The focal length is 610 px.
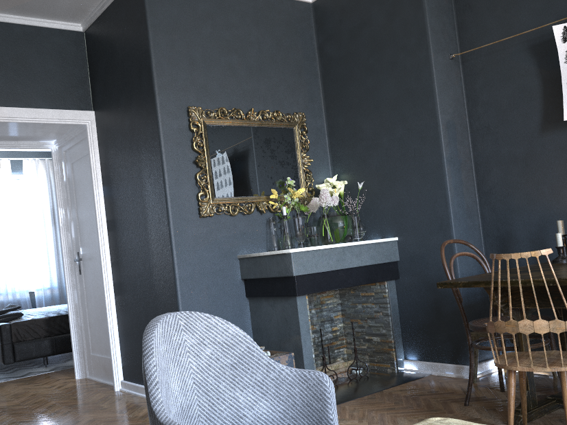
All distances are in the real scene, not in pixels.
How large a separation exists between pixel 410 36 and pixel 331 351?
7.77 feet

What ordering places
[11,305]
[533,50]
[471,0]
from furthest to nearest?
[11,305] → [471,0] → [533,50]

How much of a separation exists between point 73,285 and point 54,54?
208 centimetres

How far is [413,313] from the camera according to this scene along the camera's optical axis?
14.3ft

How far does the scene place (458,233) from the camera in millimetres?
4087

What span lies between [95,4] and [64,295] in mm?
5549

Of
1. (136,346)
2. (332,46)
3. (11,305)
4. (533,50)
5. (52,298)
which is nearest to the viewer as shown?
(533,50)

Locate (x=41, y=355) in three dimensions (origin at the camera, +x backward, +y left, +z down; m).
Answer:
(-6.12, 2.49, 1.47)

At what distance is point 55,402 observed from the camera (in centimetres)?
459

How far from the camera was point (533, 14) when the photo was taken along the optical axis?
389 centimetres

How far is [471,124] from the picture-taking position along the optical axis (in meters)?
4.27

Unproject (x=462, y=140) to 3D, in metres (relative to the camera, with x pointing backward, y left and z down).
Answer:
(-4.23, -1.22, -0.49)

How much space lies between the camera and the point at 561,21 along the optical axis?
12.3 feet

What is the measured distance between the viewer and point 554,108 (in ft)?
12.5

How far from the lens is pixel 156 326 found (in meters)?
1.74

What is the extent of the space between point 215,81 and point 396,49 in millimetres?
1299

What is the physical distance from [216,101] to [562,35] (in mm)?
2228

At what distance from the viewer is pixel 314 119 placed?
194 inches

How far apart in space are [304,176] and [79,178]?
2107mm

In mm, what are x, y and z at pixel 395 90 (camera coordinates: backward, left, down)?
(-4398, -795, -861)

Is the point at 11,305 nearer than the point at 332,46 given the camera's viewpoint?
No

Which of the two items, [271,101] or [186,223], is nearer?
[186,223]
